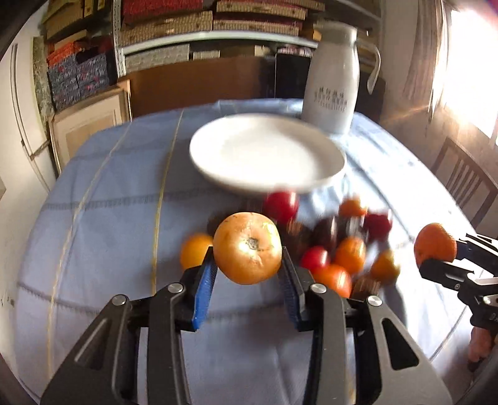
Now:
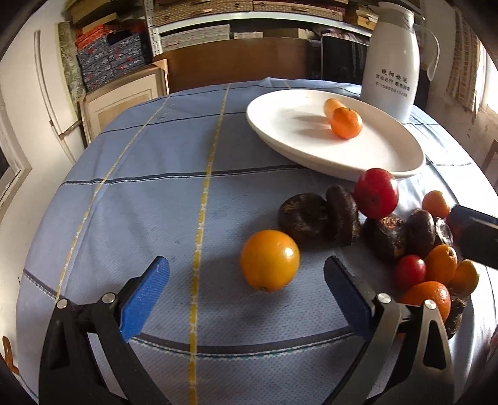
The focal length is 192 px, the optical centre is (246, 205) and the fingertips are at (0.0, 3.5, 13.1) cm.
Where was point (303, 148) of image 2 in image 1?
[231, 174]
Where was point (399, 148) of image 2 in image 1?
[324, 161]
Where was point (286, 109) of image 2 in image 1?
[225, 137]
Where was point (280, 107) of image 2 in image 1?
[219, 136]
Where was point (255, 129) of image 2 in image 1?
[192, 161]
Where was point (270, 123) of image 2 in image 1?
[208, 153]
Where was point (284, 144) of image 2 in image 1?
[215, 174]
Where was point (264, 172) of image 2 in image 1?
[202, 194]
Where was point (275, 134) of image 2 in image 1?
[209, 164]
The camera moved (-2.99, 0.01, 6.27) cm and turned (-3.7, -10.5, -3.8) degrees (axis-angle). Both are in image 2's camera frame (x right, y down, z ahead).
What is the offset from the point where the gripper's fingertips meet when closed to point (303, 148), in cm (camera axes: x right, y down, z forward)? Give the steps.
Same point in image 1: (231, 174)
Lens distortion: too large to triangulate
Estimated depth ≈ 20.9 cm
Right of the camera ≈ 6.6 cm
Down from the camera ≈ -6.5 cm
Offset = (right, down, depth) − fingertips = (6.6, -6.5, 20.9) − (0.0, 3.5, 13.1) = (6.6, -10.0, 7.8) cm
Between the fingers? no
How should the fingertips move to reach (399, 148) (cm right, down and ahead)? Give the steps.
Same point in image 1: (324, 161)
Lens distortion: too large to triangulate
Estimated depth ≈ 20.5 cm
Right of the camera ≈ 22.4 cm
Down from the camera ≈ -8.3 cm
Offset = (right, down, depth) − fingertips = (22.4, -8.3, 20.5) − (0.0, 3.5, 13.1) = (22.4, -11.8, 7.4) cm
Between the fingers? no
